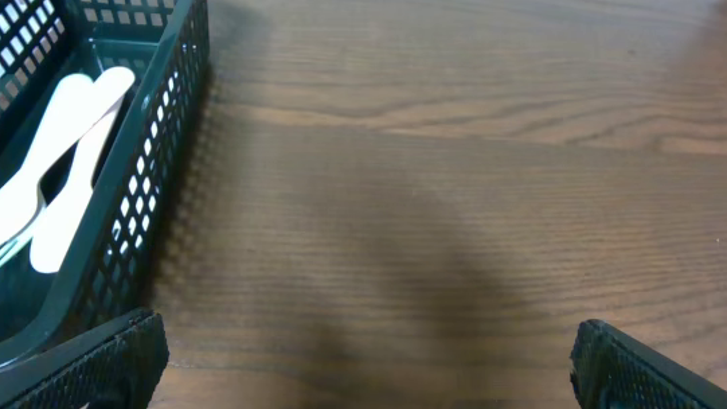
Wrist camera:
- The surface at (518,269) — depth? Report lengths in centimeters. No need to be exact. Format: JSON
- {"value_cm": 26}
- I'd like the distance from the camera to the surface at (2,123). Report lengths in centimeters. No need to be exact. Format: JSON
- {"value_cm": 26}
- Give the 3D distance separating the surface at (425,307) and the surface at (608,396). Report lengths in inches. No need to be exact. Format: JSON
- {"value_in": 6}
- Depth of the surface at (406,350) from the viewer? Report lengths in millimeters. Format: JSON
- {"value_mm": 220}
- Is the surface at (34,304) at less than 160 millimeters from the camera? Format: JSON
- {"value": false}
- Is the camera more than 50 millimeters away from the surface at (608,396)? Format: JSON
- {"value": true}
